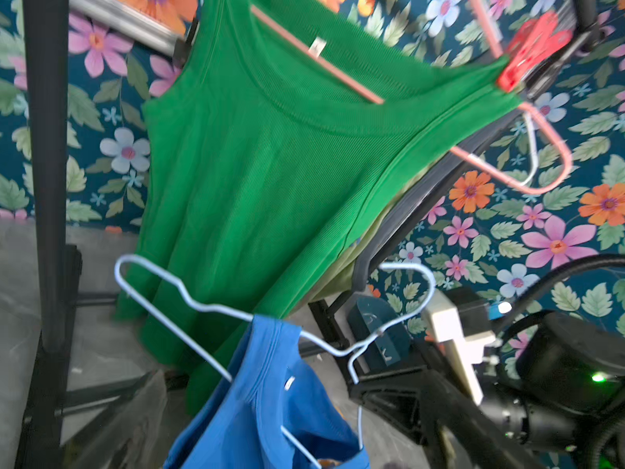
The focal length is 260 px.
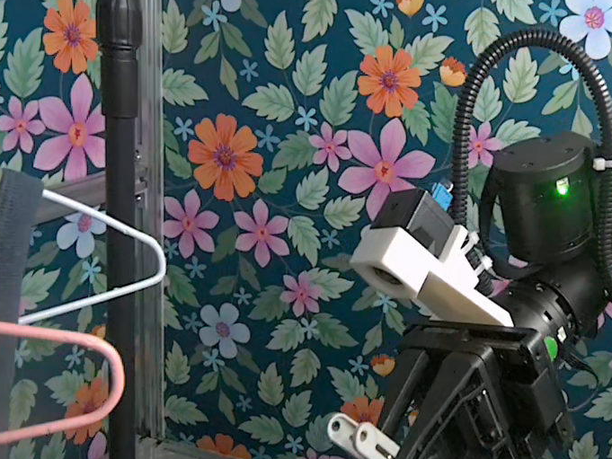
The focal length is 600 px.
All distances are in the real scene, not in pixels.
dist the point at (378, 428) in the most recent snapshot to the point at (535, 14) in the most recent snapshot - 572 millimetres
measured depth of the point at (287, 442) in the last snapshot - 1073 millimetres
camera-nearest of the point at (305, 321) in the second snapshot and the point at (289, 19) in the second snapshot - the point at (289, 19) in the second snapshot
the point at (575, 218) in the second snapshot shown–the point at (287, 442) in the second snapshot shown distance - 825 millimetres
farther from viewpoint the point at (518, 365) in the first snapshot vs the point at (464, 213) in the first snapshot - the point at (464, 213) in the first snapshot
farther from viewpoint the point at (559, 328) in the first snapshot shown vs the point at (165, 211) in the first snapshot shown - the point at (165, 211) in the first snapshot shown
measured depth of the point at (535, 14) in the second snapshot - 702 millimetres
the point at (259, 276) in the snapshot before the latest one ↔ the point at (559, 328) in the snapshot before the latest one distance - 287 millimetres
